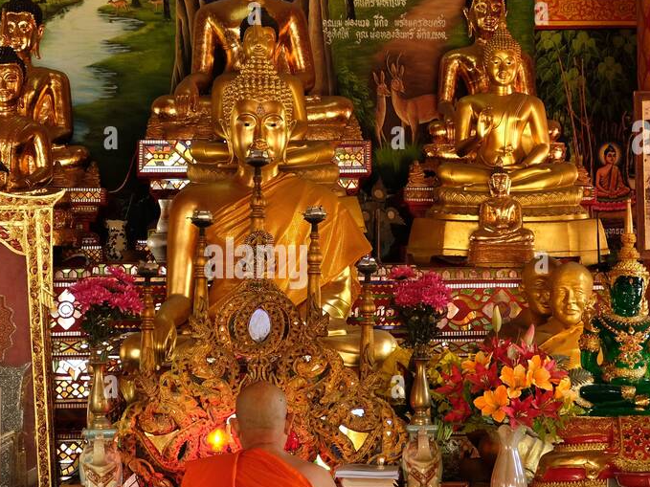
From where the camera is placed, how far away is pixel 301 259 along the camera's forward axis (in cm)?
856

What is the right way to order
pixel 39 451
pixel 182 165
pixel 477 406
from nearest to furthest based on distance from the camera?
1. pixel 477 406
2. pixel 39 451
3. pixel 182 165

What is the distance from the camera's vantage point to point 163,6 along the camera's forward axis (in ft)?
35.1

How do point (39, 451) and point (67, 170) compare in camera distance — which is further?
point (67, 170)

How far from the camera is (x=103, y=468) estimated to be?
22.0 ft

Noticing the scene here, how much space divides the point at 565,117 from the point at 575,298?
2899 millimetres

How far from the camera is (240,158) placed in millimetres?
8655

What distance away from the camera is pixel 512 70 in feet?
33.3

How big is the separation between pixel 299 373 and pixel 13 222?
1838 mm

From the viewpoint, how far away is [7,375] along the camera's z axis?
772 cm

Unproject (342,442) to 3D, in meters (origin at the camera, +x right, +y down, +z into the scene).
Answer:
(0.08, 0.87, 6.91)

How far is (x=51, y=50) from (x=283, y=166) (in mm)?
2471

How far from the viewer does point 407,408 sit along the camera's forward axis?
28.2 ft

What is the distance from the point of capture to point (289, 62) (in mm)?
10220

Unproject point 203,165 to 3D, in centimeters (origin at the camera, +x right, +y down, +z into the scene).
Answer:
(-69, -45, 904)

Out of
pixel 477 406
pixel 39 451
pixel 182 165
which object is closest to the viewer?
pixel 477 406

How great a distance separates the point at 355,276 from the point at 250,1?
226 cm

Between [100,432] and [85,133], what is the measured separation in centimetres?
409

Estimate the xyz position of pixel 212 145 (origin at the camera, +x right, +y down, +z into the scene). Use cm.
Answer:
(-65, -56, 907)

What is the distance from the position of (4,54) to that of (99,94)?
0.83 metres

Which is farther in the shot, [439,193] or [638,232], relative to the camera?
[439,193]

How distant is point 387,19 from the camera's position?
10731 mm

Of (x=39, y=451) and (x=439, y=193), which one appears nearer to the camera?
(x=39, y=451)
